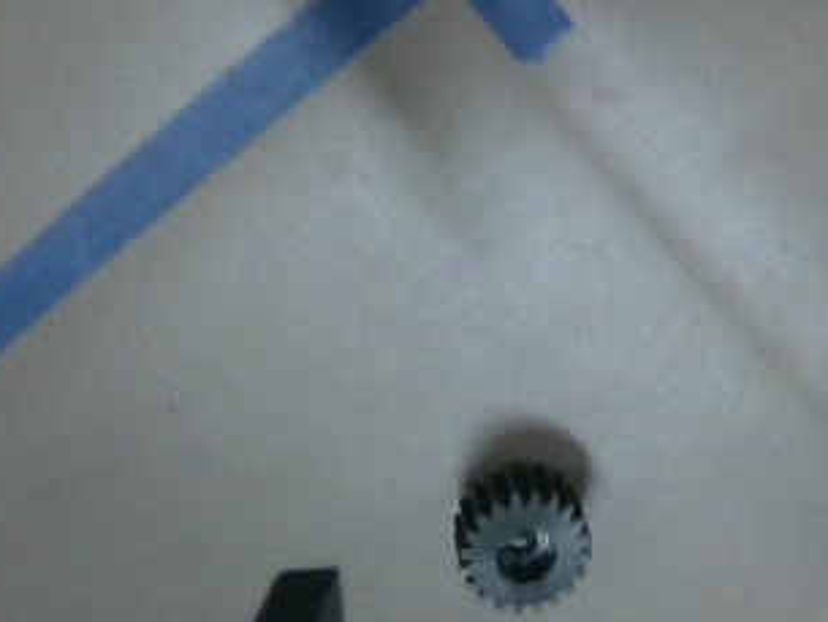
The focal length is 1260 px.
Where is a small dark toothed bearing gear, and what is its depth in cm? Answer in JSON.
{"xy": [525, 544], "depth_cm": 21.2}
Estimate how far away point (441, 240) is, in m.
0.196
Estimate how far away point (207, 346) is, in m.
0.204
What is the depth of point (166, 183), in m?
0.192
